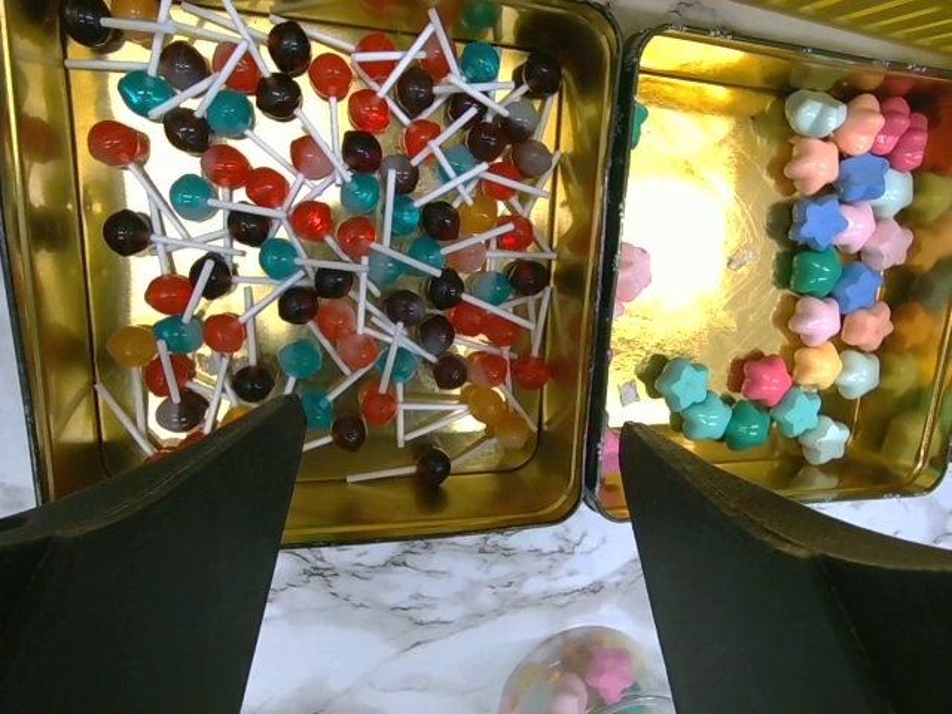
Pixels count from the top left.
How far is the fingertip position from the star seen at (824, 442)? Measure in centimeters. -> 21
